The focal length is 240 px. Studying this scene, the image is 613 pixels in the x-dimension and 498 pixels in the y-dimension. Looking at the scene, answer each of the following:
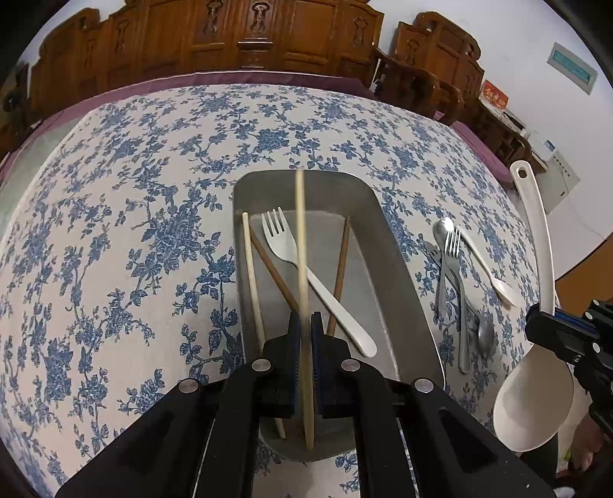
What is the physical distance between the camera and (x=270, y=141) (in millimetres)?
299

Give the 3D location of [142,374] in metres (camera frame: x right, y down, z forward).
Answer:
(-0.126, 0.087, 0.133)

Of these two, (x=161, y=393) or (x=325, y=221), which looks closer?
(x=161, y=393)

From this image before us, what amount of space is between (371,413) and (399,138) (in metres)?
0.479

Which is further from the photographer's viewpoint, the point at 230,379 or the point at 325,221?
the point at 325,221

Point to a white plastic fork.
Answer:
(307, 268)

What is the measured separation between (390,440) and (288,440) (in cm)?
11.4

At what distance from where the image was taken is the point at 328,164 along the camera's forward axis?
0.295 metres

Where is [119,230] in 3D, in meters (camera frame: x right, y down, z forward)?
(-0.193, -0.031, 0.186)

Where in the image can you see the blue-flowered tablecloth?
(115, 230)

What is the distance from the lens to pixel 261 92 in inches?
15.69

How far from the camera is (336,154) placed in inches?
12.32

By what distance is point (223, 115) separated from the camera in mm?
323

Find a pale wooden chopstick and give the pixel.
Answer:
(301, 245)

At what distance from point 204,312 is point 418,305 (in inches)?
6.42

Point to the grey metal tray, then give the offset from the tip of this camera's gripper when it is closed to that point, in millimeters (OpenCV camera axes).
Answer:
(399,268), offset (74, -28, 46)

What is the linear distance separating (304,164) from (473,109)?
159.0 centimetres

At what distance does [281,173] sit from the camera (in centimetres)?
19.3

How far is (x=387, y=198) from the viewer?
28.4 cm

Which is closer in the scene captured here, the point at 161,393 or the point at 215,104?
the point at 161,393

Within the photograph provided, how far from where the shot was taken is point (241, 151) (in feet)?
0.908
